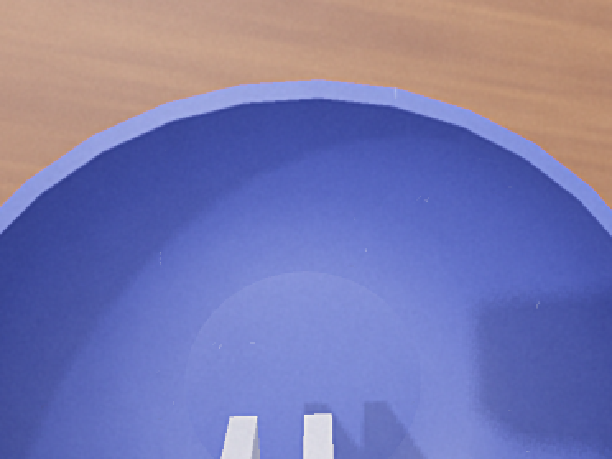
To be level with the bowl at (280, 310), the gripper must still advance 3.6 centimetres.
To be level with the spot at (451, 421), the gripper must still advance 3.3 centimetres.
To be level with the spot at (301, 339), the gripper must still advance 3.5 centimetres.
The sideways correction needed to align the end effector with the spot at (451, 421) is 4.1 centimetres right.
